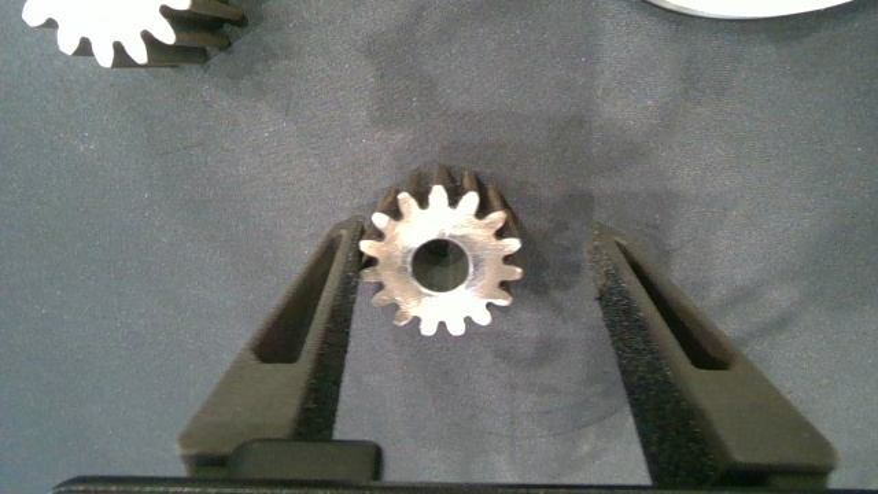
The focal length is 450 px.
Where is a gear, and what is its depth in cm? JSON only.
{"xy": [434, 292], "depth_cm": 11.7}
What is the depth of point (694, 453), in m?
0.070
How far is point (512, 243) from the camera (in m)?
0.111
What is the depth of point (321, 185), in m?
0.129
